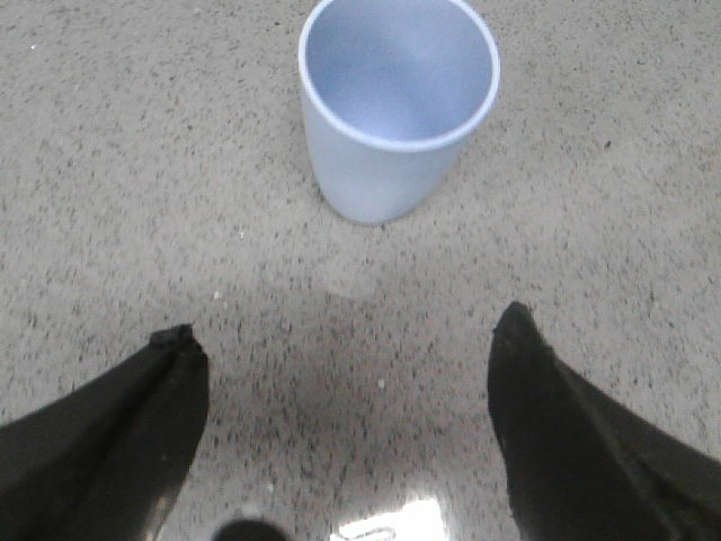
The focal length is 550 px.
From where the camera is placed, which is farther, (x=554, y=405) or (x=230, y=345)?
(x=230, y=345)

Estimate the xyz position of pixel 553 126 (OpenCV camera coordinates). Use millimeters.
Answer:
(116, -72, 337)

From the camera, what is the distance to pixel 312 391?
0.269 meters

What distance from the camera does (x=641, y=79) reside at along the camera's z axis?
1.169 feet

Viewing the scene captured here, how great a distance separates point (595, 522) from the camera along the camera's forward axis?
7.5cm

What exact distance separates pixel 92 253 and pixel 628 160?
305mm

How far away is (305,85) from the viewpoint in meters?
0.206

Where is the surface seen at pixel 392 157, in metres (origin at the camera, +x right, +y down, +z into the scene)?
(0.011, -0.033, 0.204)

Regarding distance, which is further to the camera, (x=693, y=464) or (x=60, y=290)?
(x=60, y=290)

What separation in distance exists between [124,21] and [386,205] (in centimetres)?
20.5

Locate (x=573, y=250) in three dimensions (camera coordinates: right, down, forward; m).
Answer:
(0.118, 0.003, 0.308)

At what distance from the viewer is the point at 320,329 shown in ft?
0.919

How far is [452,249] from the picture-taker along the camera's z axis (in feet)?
0.991

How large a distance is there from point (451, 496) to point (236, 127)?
223 millimetres

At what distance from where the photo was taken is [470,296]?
29.4cm

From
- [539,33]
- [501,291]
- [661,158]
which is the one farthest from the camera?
[539,33]

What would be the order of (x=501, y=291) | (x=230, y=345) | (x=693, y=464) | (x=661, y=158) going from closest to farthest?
(x=693, y=464) → (x=230, y=345) → (x=501, y=291) → (x=661, y=158)

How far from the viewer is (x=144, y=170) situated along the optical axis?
301mm

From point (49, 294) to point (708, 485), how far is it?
0.284 metres

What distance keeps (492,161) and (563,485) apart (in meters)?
0.259

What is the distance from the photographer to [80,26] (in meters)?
0.330

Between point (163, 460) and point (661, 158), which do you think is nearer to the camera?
point (163, 460)

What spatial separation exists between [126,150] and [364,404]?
186 millimetres
